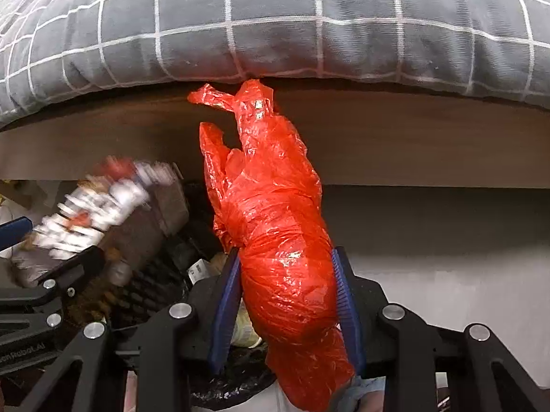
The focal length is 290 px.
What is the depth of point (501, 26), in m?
0.122
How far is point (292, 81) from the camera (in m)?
0.204
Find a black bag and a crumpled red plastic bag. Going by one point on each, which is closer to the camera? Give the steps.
Black bag: pixel (238, 383), depth ≈ 26.6 cm
Crumpled red plastic bag: pixel (277, 235), depth ≈ 10.4 cm
Compare the depths: 10.4 < 26.6
Closer: crumpled red plastic bag
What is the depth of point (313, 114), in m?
0.230
